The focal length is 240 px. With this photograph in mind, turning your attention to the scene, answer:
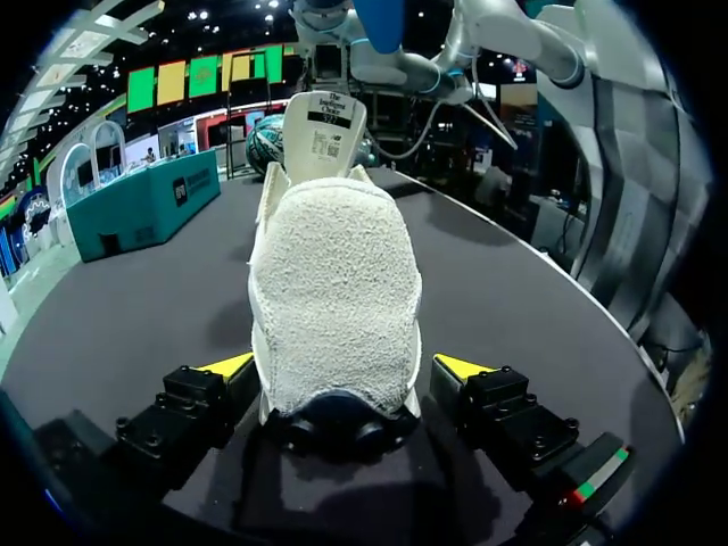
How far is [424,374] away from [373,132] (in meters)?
2.471

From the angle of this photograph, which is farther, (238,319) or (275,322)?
(238,319)

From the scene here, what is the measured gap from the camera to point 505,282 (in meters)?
0.243

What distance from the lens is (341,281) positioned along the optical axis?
3.09 inches

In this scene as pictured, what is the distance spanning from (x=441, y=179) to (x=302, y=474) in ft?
10.328

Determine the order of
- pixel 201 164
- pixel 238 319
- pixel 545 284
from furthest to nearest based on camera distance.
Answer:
pixel 201 164
pixel 545 284
pixel 238 319

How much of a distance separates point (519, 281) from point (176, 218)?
22.78 inches

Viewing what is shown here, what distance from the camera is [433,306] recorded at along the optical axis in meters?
0.211

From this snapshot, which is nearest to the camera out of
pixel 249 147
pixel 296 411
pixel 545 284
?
pixel 296 411

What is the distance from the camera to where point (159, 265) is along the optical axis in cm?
26.7

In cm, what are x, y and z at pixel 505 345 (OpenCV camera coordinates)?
(12.4, 6.1, 16.6)

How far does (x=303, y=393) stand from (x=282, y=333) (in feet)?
0.071

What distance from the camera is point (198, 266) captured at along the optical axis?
26.5 centimetres

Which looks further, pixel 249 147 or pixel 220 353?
pixel 249 147

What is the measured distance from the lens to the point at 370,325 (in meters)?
0.077

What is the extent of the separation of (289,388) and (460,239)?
0.334m

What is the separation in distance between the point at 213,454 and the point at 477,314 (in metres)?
0.232

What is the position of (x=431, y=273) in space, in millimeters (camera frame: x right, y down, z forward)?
(83, 1, 257)

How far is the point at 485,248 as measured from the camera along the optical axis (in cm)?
31.7

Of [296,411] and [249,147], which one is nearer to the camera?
[296,411]

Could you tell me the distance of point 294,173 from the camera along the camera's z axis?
0.185m

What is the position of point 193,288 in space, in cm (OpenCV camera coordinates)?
(-18.2, 1.8, 22.6)

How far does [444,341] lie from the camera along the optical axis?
6.84 inches
